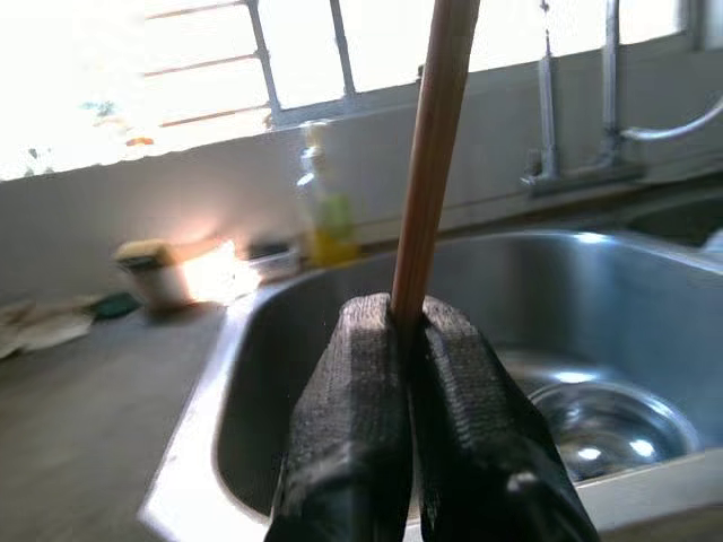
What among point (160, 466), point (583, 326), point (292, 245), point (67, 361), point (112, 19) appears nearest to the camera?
point (160, 466)

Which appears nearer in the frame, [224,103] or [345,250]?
[345,250]

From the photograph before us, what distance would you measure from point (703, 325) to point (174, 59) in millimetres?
864

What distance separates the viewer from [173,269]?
552 millimetres

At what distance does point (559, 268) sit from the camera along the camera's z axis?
60.0 centimetres

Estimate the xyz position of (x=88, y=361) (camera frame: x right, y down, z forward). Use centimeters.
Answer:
(-28.1, 9.3, 46.7)

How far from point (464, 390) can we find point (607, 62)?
657 mm

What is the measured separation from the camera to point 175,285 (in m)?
0.563

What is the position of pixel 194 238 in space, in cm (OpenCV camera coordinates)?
(-24.6, -4.7, 67.1)

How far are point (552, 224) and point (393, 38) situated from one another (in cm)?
37.4

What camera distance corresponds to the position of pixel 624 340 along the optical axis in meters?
0.536

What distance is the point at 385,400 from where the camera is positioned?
62mm

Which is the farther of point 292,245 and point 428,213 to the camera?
point 292,245

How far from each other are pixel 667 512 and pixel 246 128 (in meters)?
0.735

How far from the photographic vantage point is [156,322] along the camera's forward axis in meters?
0.548

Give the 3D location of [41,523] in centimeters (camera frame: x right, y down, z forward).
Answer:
(-17.8, 14.0, 25.3)

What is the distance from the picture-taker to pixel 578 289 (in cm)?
58.3

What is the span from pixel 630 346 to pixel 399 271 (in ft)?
1.800

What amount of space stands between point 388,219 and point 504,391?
63.7cm

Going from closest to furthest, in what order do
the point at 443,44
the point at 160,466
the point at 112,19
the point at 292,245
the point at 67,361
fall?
the point at 443,44 → the point at 160,466 → the point at 67,361 → the point at 292,245 → the point at 112,19

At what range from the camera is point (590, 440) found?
0.459m

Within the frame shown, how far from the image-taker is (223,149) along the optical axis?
0.646 m

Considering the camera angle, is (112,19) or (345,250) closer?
(345,250)
